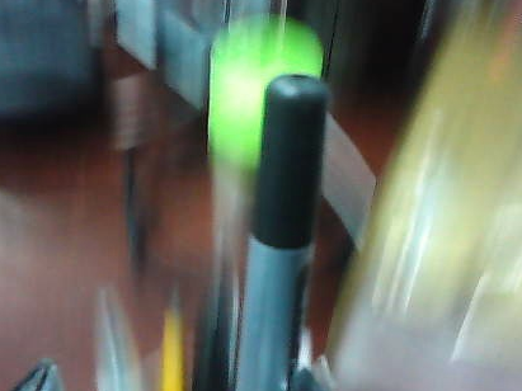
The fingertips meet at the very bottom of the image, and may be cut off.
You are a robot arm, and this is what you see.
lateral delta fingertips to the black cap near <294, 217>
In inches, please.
right: 0.7 inches
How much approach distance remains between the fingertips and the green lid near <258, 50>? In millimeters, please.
202 millimeters
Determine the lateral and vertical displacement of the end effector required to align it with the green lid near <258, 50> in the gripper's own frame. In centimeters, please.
right: 2.0 centimeters / down: 2.2 centimeters
